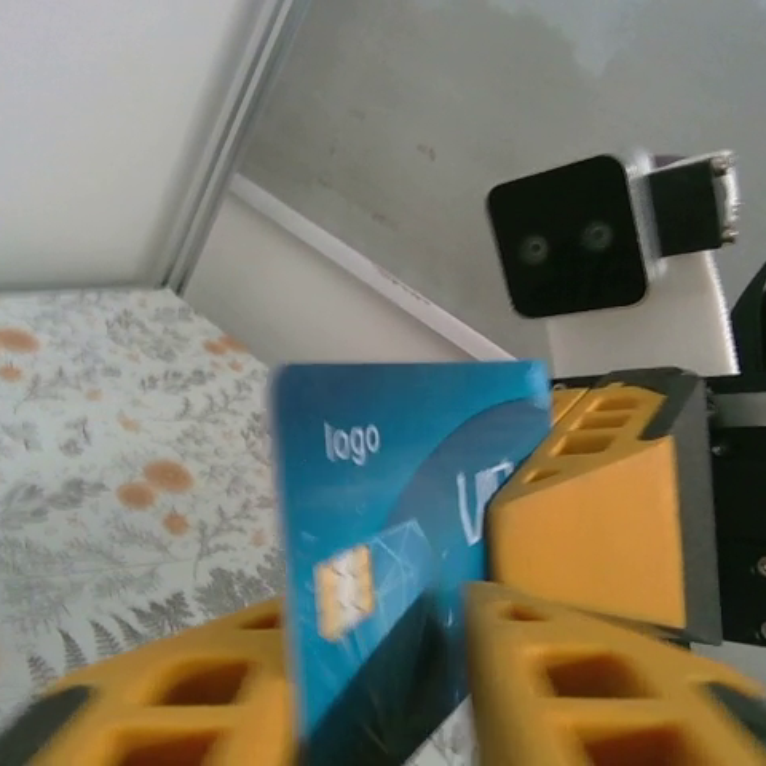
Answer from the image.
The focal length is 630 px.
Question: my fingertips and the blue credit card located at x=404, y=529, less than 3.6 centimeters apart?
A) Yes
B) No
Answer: A

